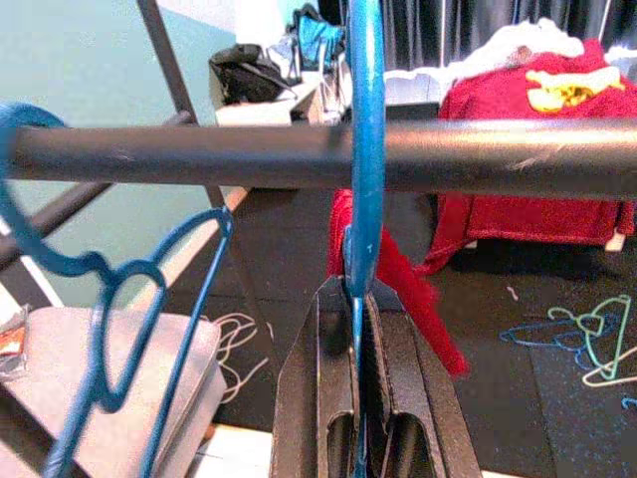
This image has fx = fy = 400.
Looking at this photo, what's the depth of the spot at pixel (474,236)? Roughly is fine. Depth: 1.33 metres.
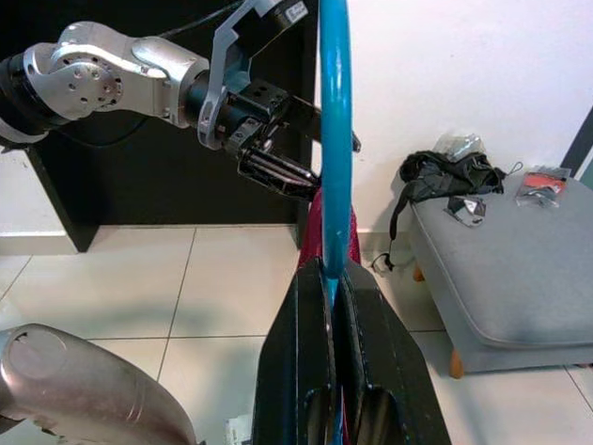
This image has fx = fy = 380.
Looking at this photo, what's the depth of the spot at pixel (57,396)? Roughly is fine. Depth: 0.35 metres.
